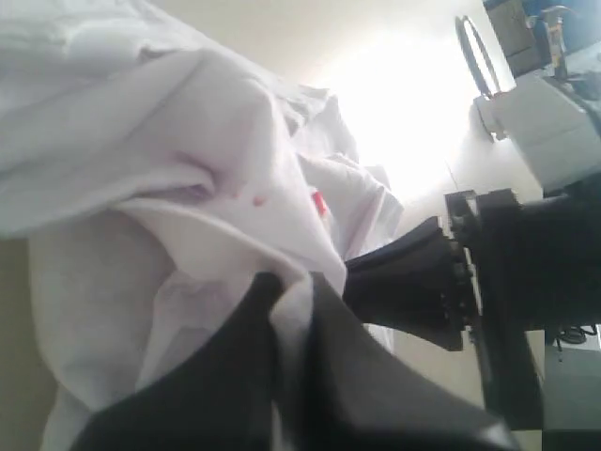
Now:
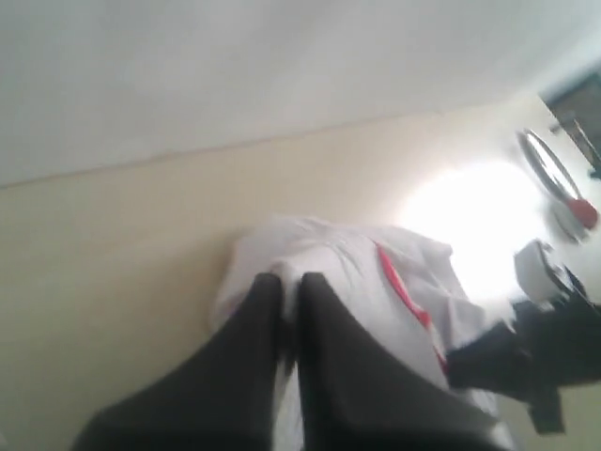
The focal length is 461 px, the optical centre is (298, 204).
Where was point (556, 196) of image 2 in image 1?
[481, 89]
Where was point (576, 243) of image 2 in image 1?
[491, 140]
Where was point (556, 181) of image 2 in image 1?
[481, 73]
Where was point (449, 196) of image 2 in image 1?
[371, 57]
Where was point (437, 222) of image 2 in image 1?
[351, 85]
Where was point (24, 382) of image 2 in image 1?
out of view
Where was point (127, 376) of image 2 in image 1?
out of view
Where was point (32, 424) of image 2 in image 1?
out of view
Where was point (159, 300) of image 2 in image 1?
out of view
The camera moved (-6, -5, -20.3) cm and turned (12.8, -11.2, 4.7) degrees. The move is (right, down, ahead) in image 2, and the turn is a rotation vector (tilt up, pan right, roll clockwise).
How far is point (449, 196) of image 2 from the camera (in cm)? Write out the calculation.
Same point in image 1: (371, 57)
Lens distortion: small
Corrected for the turn = (371, 57) rotated by (-12.8, 11.2, -4.7) degrees = (454, 151)
Shift in y = 151 - 196 = -45 px
Pixels from centre = 151 - 204 = -53 px
Depth = (focal length · move down - pixels from centre · move ahead) / shift = (461 · (-5) - (-53) · (-20.3)) / (-45) = (-2305 - 1075.9) / (-45) = -3380.9 / (-45) = 75.1 cm
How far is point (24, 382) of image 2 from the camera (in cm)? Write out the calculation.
Same point in image 1: out of view, so can't triangulate
Estimated depth ≈ 25.9 cm
